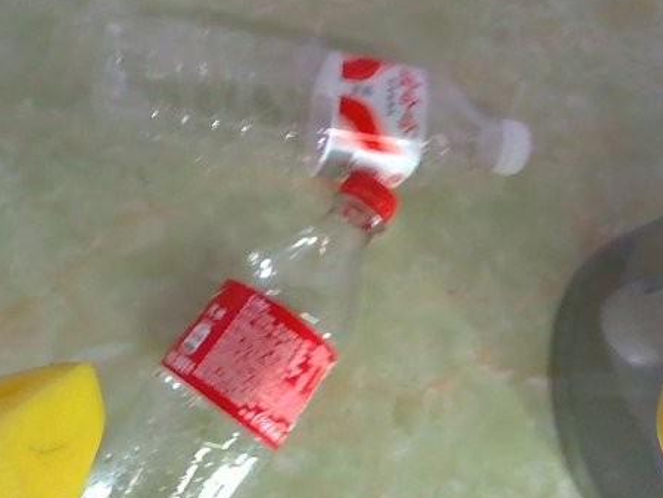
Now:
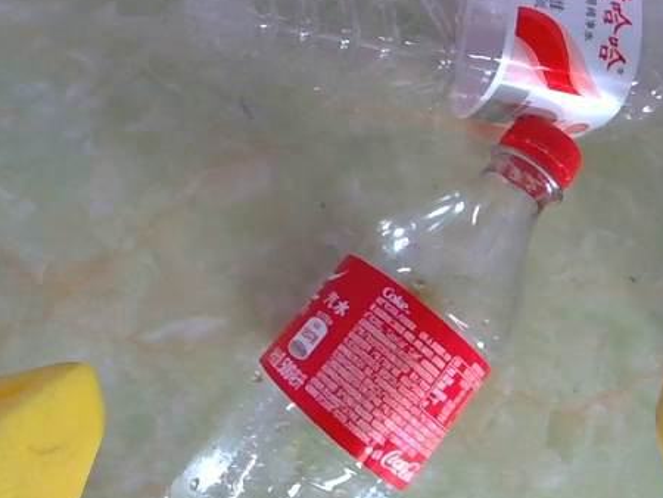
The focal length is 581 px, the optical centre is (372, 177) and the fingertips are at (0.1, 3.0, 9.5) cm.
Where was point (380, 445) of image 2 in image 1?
[252, 408]
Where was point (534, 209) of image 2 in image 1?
[365, 239]
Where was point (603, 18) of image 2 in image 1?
[399, 100]
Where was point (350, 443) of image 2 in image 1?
[229, 407]
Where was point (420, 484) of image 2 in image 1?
[294, 463]
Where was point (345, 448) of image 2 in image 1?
[226, 411]
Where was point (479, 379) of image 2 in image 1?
[326, 359]
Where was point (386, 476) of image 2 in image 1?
[258, 432]
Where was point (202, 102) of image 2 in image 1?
[106, 174]
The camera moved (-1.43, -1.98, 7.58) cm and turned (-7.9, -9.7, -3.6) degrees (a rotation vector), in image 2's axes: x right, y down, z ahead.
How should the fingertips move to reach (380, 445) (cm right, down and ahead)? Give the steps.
In image 1: (252, 408)
Lens distortion: small
Corrected for the turn = (252, 408) rotated by (7.9, 9.7, 3.6) degrees = (344, 311)
Parallax in y = 311 - 445 = -134 px
Pixels from centre = 311 - 177 = 134 px
Depth = (focal length × move down - pixels from centre × move ahead) / parallax = (581 × (-1.98) - 134 × 7.58) / (-134) = (-1150.38 - 1015.72) / (-134) = -2166.1 / (-134) = 16.2 cm
Right of the camera = (x - centre x) × depth / focal length = (380 - 372) × 16.2 / 581 = 0.2 cm
Down from the camera = (y - centre y) × depth / focal length = (445 - 177) × 16.2 / 581 = 7.5 cm
From the fingertips = (right, down, depth) - fingertips = (0.2, 7.5, 16.2) - (0.1, 3.0, 9.5) = (0.1, 4.5, 6.7) cm
Would the fingertips close on that exact spot? no
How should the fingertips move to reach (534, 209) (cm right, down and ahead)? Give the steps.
In image 1: (365, 239)
Lens distortion: small
Corrected for the turn = (365, 239) rotated by (7.9, 9.7, 3.6) degrees = (463, 161)
Parallax in x = 463 - 534 = -71 px
Pixels from centre = 463 - 372 = 91 px
Depth = (focal length × move right - pixels from centre × move ahead) / parallax = (581 × (-1.43) - 91 × 7.58) / (-71) = (-830.83 - 689.78) / (-71) = -1520.61 / (-71) = 21.4 cm
Right of the camera = (x - centre x) × depth / focal length = (534 - 372) × 21.4 / 581 = 6.0 cm
Down from the camera = (y - centre y) × depth / focal length = (209 - 177) × 21.4 / 581 = 1.2 cm
From the fingertips = (right, down, depth) - fingertips = (6.0, 1.2, 21.4) - (0.1, 3.0, 9.5) = (5.9, -1.8, 11.9) cm
Would the fingertips close on that exact spot? no
